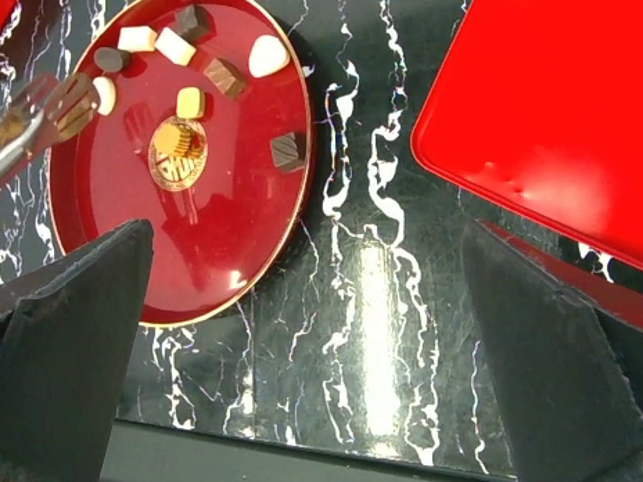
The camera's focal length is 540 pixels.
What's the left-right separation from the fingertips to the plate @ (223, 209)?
Left 71 mm

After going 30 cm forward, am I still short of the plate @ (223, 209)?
No

